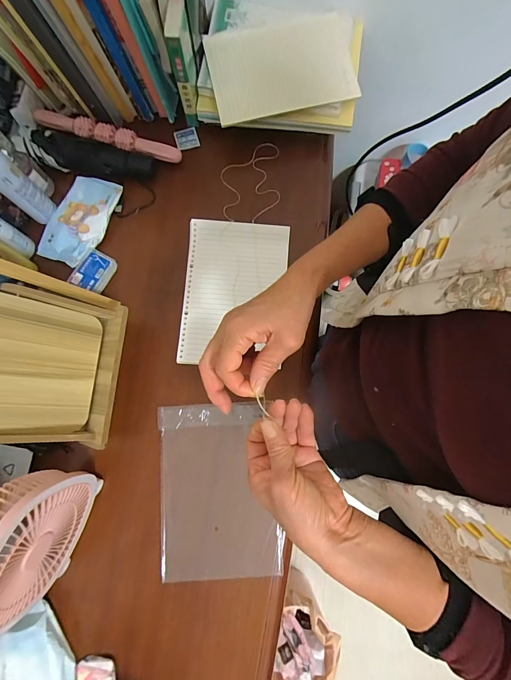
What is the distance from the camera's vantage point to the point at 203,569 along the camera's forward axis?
0.492 meters

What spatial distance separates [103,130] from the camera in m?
0.589

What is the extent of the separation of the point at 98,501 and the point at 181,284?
385 mm

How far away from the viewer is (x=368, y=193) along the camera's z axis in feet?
1.062

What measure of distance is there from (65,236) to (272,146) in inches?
16.23

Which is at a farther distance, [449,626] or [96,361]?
[96,361]

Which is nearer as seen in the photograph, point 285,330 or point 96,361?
point 285,330

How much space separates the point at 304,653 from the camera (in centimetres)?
94.0

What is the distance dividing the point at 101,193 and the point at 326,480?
0.592m

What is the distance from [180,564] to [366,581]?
1.123 ft

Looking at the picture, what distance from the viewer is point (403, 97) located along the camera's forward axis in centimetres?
69.6

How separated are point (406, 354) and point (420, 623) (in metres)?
0.210

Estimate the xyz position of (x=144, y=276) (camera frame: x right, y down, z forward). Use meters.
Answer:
(-0.200, -0.115, 0.587)

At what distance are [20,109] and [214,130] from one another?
35.5 cm

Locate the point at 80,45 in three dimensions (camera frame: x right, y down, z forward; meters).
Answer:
(-0.270, -0.456, 0.503)

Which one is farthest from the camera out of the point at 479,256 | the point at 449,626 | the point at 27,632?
the point at 27,632

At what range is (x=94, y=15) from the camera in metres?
0.470

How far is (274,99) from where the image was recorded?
0.620m

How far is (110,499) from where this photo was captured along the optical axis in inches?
20.30

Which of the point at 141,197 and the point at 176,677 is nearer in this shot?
the point at 176,677

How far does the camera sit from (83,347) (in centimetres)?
48.0

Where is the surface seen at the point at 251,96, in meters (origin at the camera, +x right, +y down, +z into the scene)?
(-0.008, -0.467, 0.623)

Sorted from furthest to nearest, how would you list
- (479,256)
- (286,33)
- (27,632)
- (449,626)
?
(286,33) → (27,632) → (449,626) → (479,256)
